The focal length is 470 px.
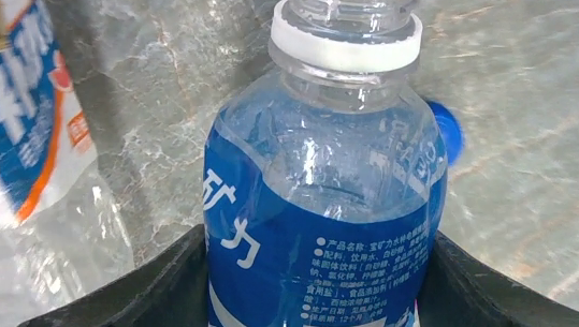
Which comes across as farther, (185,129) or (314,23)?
(185,129)

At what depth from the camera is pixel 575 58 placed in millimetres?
184

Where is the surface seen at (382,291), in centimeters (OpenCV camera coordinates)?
(2.2, 2.9, 10.5)

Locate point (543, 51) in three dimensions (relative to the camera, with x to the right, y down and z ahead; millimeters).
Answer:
(104, -46, 184)

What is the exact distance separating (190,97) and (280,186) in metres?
0.114

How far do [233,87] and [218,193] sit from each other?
9.2cm

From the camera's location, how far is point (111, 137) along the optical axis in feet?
0.687

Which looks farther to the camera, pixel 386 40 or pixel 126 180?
pixel 126 180

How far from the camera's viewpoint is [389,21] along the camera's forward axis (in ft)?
0.293

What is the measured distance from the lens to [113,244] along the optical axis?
0.204m

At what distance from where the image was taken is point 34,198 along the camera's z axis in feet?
0.524

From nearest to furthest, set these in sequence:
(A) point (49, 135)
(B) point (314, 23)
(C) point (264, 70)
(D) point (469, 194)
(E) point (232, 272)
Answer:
1. (B) point (314, 23)
2. (E) point (232, 272)
3. (A) point (49, 135)
4. (C) point (264, 70)
5. (D) point (469, 194)

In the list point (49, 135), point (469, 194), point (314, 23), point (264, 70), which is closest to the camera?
point (314, 23)

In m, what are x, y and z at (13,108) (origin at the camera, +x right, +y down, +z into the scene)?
(-0.085, -0.017, 0.150)

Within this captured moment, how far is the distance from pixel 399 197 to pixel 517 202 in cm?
14.6

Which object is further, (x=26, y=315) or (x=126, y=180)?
(x=126, y=180)

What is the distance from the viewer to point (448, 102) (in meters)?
0.195

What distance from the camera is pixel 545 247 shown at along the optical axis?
225 millimetres

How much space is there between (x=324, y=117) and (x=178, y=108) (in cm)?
11.8

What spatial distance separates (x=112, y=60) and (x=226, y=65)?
0.151ft

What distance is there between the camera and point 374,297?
10.5 centimetres

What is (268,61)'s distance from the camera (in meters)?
0.191

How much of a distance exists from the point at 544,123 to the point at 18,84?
0.663ft
